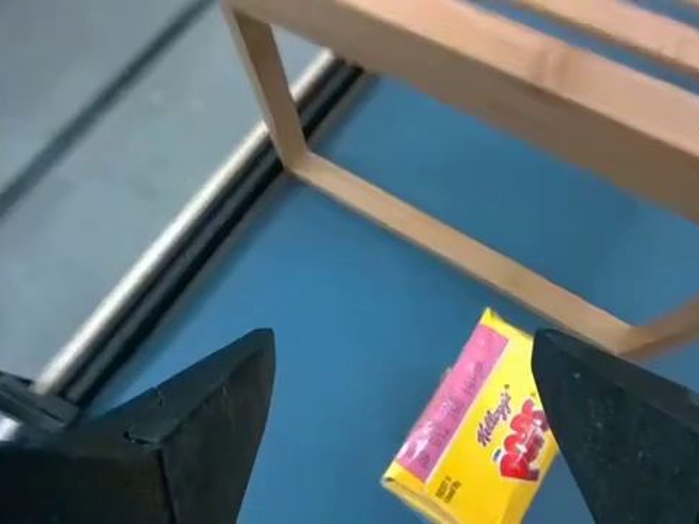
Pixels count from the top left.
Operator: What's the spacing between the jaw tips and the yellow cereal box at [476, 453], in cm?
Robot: 5.6 cm
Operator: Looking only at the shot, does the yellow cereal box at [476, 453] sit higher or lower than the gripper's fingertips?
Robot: lower
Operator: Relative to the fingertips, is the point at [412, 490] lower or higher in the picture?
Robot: lower
